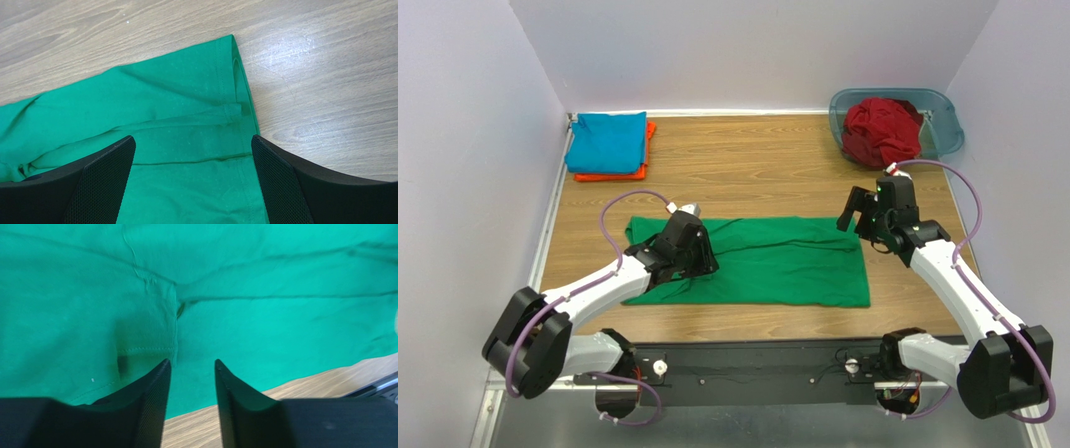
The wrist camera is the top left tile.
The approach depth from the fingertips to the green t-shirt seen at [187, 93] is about 10.8 cm.
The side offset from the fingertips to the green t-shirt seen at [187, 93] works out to 1.0 cm to the left.
